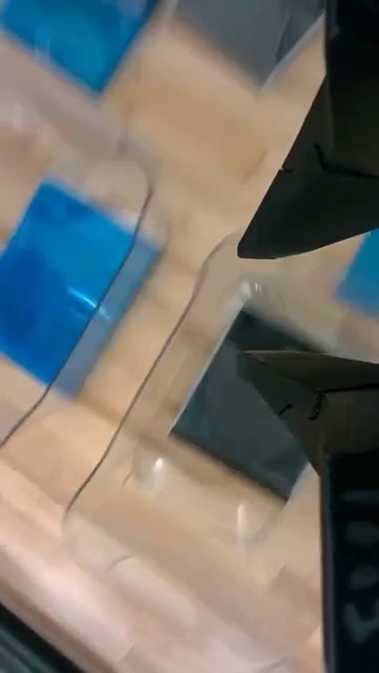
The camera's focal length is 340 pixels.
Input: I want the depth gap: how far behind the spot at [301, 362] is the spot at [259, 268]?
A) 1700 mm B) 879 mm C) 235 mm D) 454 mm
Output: C)
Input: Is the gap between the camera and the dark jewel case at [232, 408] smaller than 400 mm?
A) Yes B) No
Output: A)
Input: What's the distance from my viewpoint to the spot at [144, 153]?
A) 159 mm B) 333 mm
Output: B)
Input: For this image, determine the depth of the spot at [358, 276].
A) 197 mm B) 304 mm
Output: B)
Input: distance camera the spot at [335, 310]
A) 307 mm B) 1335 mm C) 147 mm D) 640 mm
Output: A)
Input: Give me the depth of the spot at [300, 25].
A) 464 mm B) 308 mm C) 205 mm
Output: B)
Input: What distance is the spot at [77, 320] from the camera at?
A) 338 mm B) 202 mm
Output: A)
